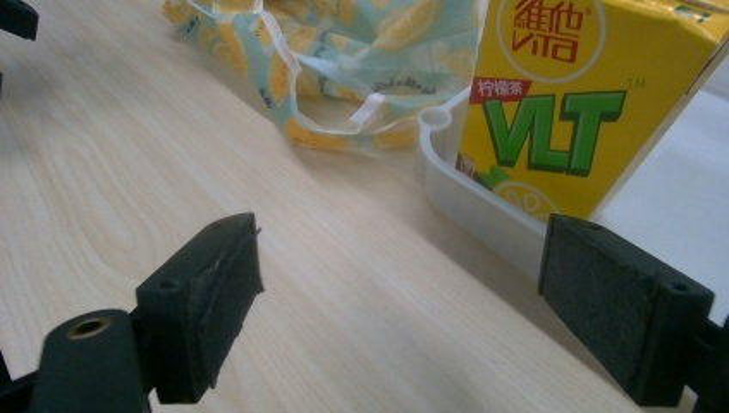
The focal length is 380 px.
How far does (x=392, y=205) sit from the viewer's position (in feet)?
0.656

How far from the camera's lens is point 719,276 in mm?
167

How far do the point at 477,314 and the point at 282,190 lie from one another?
0.121m

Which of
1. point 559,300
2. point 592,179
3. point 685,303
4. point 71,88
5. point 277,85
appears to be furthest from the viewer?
point 71,88

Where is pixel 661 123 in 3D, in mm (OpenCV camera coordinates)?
(85, -24, 105)

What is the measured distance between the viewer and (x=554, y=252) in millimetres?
93

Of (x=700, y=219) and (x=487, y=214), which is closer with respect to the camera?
(x=487, y=214)

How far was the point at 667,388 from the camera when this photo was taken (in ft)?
0.221

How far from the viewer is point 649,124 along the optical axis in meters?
0.108

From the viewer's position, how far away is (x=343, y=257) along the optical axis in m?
0.183

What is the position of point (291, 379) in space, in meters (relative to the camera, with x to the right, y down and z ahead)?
(-0.029, 0.070, 0.150)

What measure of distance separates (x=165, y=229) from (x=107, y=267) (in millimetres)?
32

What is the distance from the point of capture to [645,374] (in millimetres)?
68

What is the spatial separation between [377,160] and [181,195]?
0.376 ft

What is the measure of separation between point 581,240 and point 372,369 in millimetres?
101

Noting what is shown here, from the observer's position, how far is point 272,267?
0.599ft

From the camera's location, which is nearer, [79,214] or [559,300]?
[559,300]

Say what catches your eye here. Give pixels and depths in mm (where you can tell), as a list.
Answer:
- carton [569, 104]: 124 mm
- bag [361, 42]
